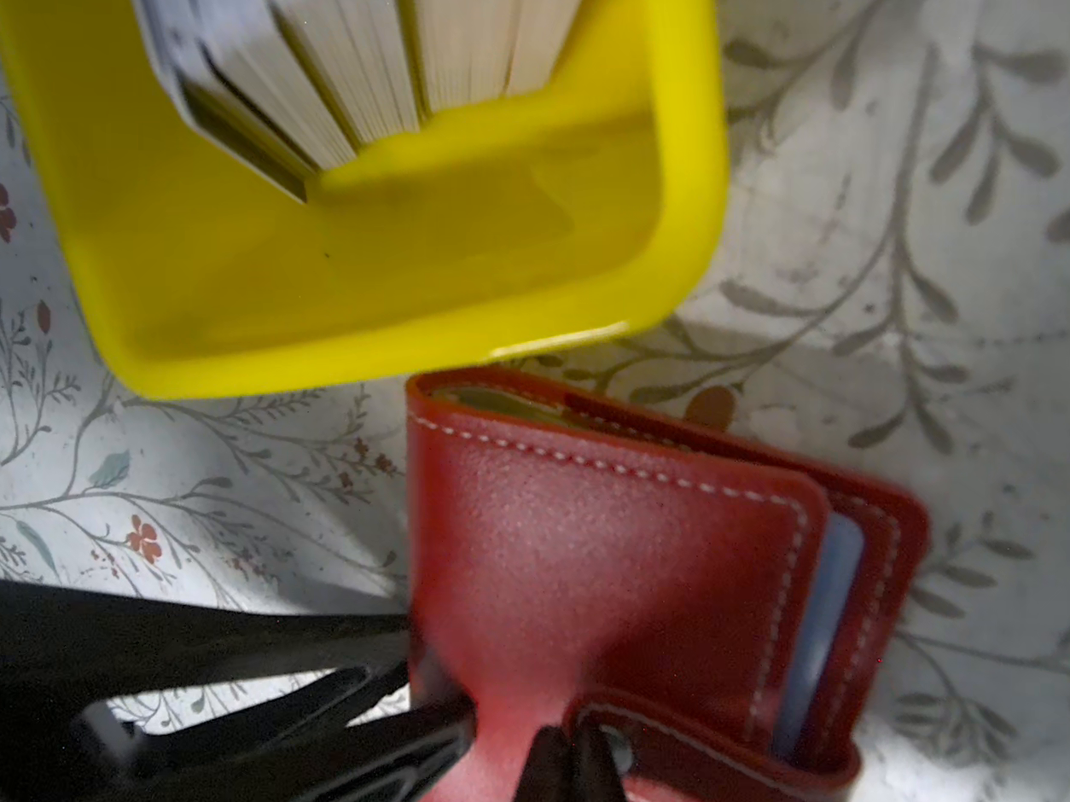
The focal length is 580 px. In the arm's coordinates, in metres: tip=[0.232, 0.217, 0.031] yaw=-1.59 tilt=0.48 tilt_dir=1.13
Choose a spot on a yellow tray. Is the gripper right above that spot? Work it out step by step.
Yellow tray: pixel (514, 232)
Where the gripper would land: (618, 671)
Error right in the picture ≈ -0.019 m
Error up in the picture ≈ 0.079 m
Picture right, in the arm's axes = (cos(yaw), sin(yaw)) = (cos(-1.59), sin(-1.59)) = (-0.019, -1.000)
Picture up, in the arm's axes = (-sin(yaw), cos(yaw)) = (1.000, -0.019)
Move = error right · picture right + error up · picture up = -0.019 · (-0.019, -1.000) + 0.079 · (1.000, -0.019) = (0.079, 0.017) m
Target = tip + move = (0.232, 0.217) + (0.079, 0.017) = (0.311, 0.234) m
Length of the move = √(0.079² + 0.017²) = 0.081 m
Lined up (within 0.02 m)? 0.081 ≥ 0.02, so no
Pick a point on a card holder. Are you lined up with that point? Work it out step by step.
Card holder: pixel (616, 537)
Where the gripper would land: (618, 671)
Error right in the picture ≈ 0.006 m
Error up in the picture ≈ 0.037 m
Picture right, in the arm's axes = (cos(yaw), sin(yaw)) = (cos(-1.59), sin(-1.59)) = (-0.019, -1.000)
Picture up, in the arm's axes = (-sin(yaw), cos(yaw)) = (1.000, -0.019)
Move = error right · picture right + error up · picture up = 0.006 · (-0.019, -1.000) + 0.037 · (1.000, -0.019) = (0.037, -0.007) m
Target = tip + move = (0.232, 0.217) + (0.037, -0.007) = (0.269, 0.210) m
Length of the move = √(0.037² + (-0.007)²) = 0.038 m
Lined up (within 0.02 m)? 0.038 ≥ 0.02, so no
